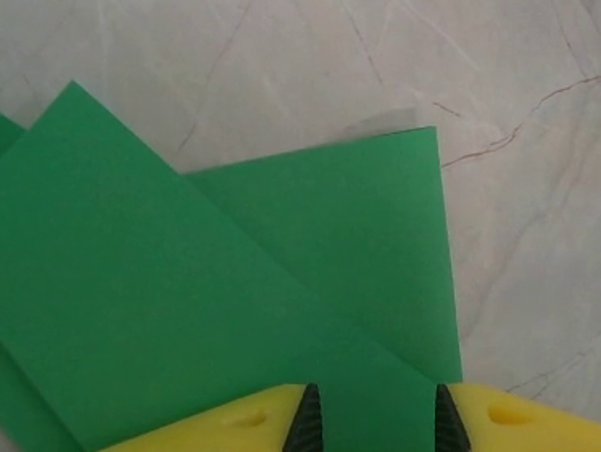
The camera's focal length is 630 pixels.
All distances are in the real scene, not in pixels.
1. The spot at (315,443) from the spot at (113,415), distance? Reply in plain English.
Around 2.9 cm, point to point.
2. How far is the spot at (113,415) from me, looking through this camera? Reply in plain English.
It's 8.3 cm away.
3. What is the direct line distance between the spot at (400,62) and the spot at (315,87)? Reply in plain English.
Around 1.7 cm.
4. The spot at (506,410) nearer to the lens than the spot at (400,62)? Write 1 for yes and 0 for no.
1
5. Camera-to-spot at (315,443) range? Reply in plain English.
It's 9.4 cm away.
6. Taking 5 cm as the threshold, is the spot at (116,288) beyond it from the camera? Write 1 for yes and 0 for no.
1
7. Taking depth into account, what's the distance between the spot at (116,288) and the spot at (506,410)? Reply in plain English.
I'd say 5.0 cm.
